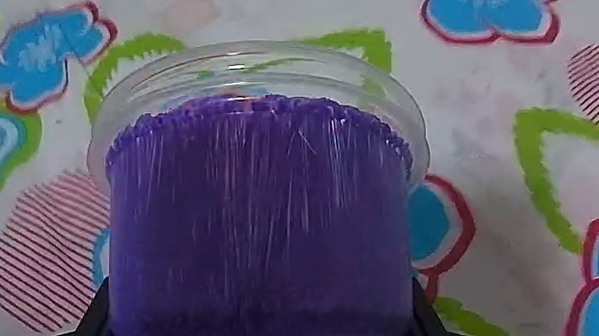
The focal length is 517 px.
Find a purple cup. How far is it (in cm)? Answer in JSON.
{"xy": [258, 298], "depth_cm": 7.6}
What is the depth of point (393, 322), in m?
0.08
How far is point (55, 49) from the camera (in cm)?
24.1
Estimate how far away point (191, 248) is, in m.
0.08
